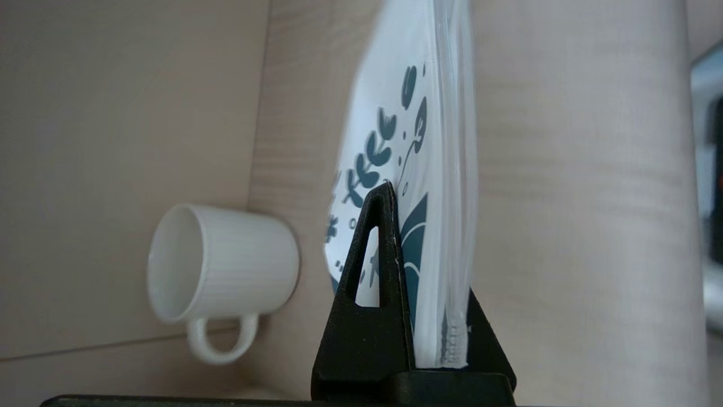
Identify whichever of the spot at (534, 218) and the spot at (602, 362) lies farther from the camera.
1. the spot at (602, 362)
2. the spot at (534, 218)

2

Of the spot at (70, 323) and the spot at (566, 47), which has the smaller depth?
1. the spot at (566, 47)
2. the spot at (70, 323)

1

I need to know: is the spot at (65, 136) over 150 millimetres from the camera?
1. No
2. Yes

2

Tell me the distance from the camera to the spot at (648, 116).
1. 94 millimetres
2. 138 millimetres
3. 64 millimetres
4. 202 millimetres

4

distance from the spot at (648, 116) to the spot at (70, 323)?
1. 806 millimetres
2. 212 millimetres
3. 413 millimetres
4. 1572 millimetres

3

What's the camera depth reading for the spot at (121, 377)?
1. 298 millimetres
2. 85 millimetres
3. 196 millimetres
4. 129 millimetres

1

